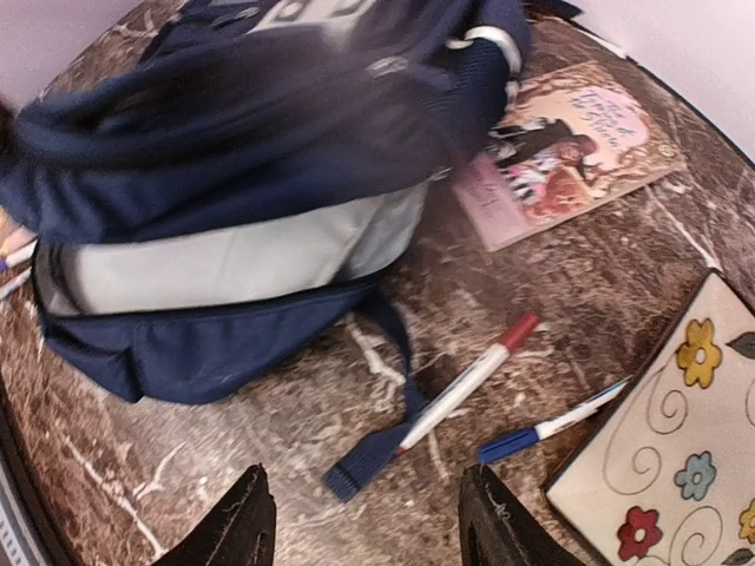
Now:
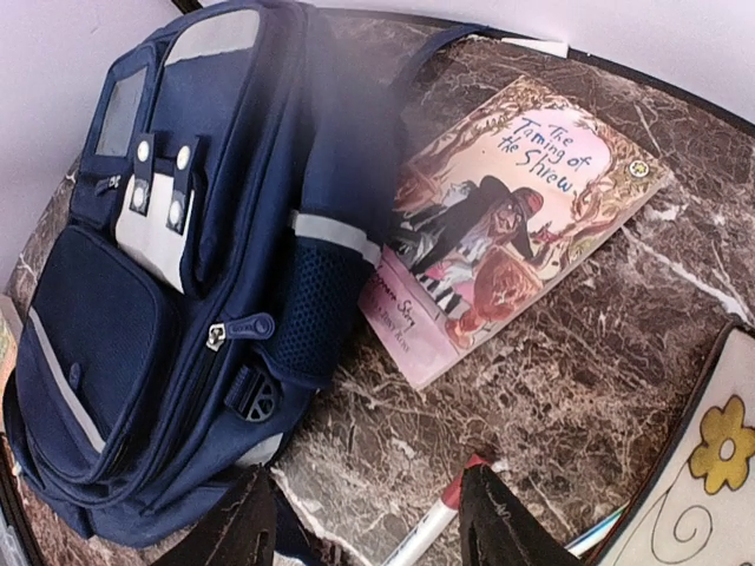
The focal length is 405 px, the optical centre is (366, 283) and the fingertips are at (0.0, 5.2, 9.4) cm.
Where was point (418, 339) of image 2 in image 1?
[498, 211]
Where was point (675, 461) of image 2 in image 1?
[668, 349]
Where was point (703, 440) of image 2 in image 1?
[687, 340]
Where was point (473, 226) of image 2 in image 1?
[545, 148]
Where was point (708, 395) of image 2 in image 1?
[691, 312]
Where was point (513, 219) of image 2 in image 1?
[576, 153]
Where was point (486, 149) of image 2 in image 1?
[560, 101]
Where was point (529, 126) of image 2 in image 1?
[593, 96]
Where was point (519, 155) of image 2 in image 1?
[583, 112]
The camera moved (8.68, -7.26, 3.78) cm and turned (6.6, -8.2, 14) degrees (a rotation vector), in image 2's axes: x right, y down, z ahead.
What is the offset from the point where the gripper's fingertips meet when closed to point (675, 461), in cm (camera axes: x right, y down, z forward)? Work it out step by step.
Match in image 1: (668, 349)
Lens distortion: too large to triangulate
Depth by eye ≈ 14.1 cm
Right of the camera ≈ 14.8 cm
Down from the camera ≈ 8.5 cm
Offset = (right, down, depth) - fingertips = (14.8, 8.5, 14.1) - (0.0, 5.2, 9.4) = (14.8, 3.3, 4.7) cm
Would the fingertips close on that exact spot? no
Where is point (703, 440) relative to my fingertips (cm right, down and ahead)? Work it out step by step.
Match in image 1: (687, 340)
Lens distortion: too large to triangulate
Depth by eye ≈ 13.9 cm
Right of the camera ≈ 16.5 cm
Down from the camera ≈ 7.6 cm
Offset = (right, down, depth) - fingertips = (16.5, 7.6, 13.9) - (0.0, 5.2, 9.4) = (16.5, 2.4, 4.5) cm
Would the fingertips close on that exact spot? no
